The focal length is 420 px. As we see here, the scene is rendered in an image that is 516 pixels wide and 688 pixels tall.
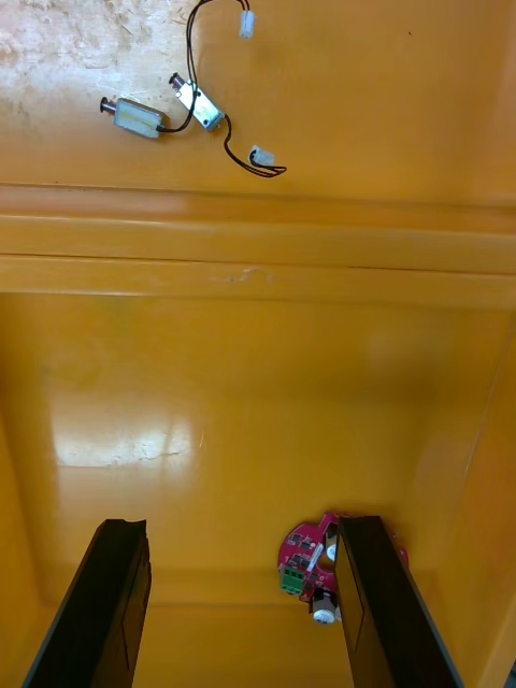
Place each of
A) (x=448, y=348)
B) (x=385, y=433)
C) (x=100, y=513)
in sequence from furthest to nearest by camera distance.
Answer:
(x=100, y=513) → (x=385, y=433) → (x=448, y=348)

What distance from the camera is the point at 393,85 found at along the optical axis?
19.4 centimetres

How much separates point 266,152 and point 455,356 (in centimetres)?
15.8

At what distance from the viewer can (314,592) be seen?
307mm

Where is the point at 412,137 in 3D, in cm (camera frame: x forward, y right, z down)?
(20.2, 7.9, -9.5)

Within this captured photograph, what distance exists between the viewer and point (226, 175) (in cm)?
20.8

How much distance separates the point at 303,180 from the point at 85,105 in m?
0.109

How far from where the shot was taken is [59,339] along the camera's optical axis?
0.241 metres

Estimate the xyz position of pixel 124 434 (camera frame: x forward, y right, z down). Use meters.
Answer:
(0.267, -0.078, 0.064)

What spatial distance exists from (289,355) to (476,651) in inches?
8.99

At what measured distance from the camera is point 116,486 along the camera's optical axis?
282 millimetres

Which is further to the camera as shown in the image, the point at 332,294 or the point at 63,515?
the point at 63,515

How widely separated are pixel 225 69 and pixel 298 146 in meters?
0.048

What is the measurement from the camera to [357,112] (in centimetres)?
19.8

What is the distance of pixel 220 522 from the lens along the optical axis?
295 mm

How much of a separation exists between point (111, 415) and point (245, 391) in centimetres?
8.5

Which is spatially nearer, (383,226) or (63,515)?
(383,226)

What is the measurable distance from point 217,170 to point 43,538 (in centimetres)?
27.9

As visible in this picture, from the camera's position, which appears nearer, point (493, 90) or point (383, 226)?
point (383, 226)

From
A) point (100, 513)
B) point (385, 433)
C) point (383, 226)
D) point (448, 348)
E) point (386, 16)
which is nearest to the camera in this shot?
point (383, 226)

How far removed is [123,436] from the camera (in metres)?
0.267

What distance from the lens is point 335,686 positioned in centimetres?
28.6

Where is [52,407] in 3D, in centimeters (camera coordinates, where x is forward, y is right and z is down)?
(25.9, -12.1, 4.6)
